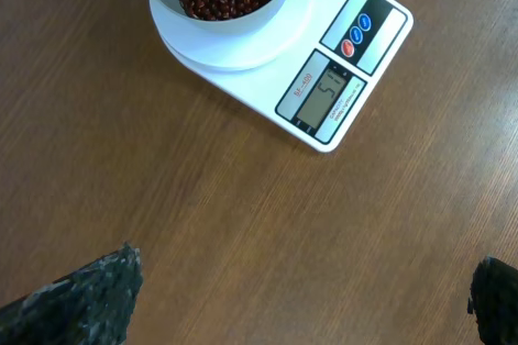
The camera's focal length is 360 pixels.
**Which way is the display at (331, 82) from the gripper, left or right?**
That's right.

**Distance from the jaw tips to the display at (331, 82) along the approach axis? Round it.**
24 centimeters or so.

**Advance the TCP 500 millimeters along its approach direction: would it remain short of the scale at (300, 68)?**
no

